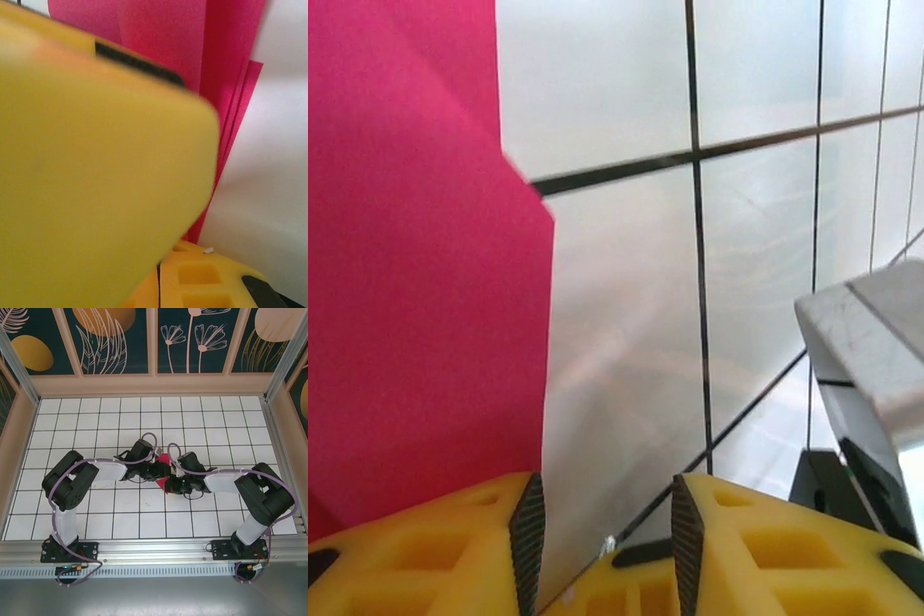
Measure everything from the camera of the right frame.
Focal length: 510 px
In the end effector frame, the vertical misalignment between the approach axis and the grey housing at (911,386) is 3.4 cm up.
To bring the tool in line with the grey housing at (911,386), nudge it right.
